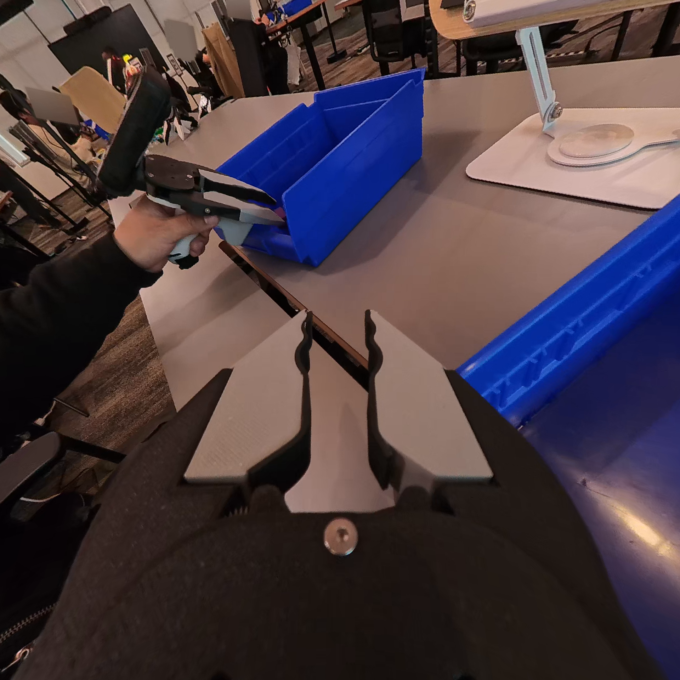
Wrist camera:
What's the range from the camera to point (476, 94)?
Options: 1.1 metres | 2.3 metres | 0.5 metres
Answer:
0.5 metres
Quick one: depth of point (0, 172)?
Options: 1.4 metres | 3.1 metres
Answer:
3.1 metres
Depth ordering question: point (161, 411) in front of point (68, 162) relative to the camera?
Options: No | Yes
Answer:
Yes
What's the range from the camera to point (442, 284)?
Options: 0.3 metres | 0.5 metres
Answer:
0.3 metres
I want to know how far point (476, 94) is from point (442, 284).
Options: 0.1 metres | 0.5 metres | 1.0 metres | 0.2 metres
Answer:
0.5 metres
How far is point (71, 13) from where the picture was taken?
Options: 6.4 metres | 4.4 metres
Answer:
4.4 metres
